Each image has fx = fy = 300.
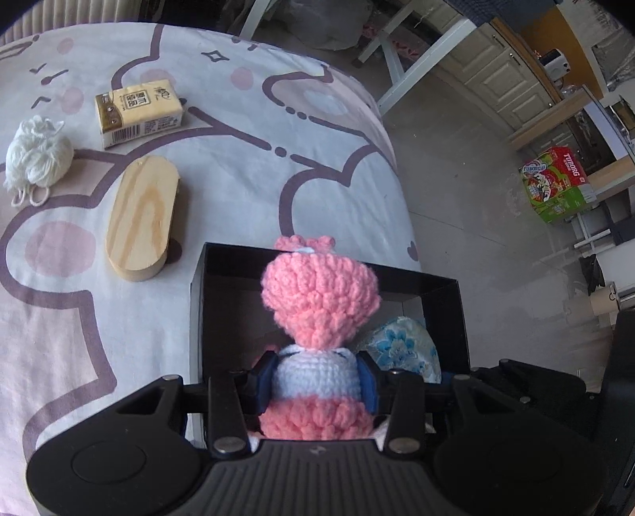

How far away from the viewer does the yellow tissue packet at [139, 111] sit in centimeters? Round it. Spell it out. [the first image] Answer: Eighteen centimetres
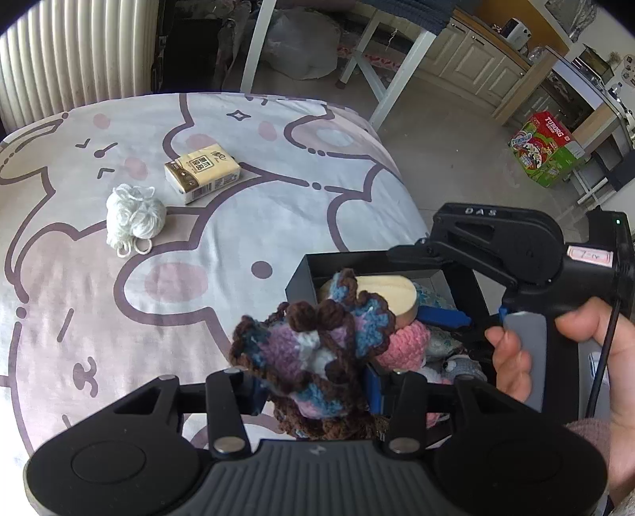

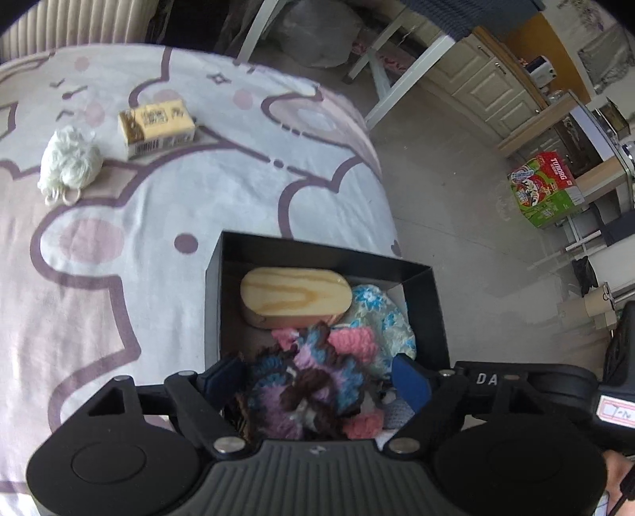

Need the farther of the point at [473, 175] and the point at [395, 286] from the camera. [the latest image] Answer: The point at [473, 175]
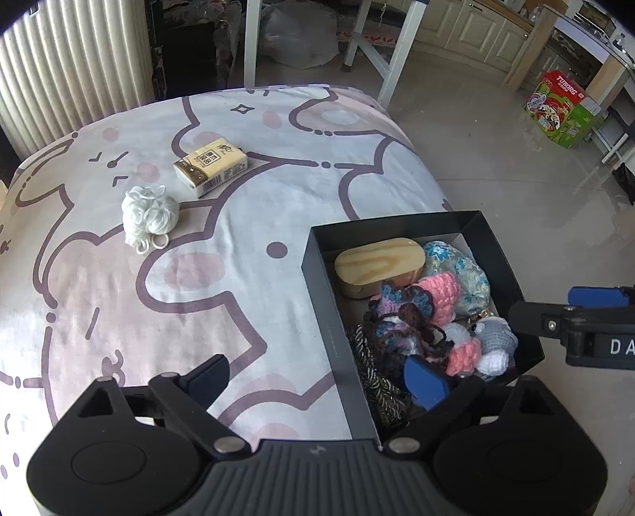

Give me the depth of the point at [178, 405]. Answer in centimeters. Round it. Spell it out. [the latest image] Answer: Eight centimetres
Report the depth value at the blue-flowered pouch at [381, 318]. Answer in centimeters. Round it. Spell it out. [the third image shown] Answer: Twenty-seven centimetres
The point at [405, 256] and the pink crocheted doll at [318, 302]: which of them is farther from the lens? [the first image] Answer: The point at [405, 256]
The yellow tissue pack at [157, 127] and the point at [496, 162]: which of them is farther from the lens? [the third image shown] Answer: The point at [496, 162]
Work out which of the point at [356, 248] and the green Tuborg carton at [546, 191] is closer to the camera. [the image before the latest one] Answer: The point at [356, 248]
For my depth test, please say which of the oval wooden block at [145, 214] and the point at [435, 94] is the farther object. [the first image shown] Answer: The point at [435, 94]
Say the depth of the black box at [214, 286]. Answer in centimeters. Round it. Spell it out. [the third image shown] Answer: Eighteen centimetres
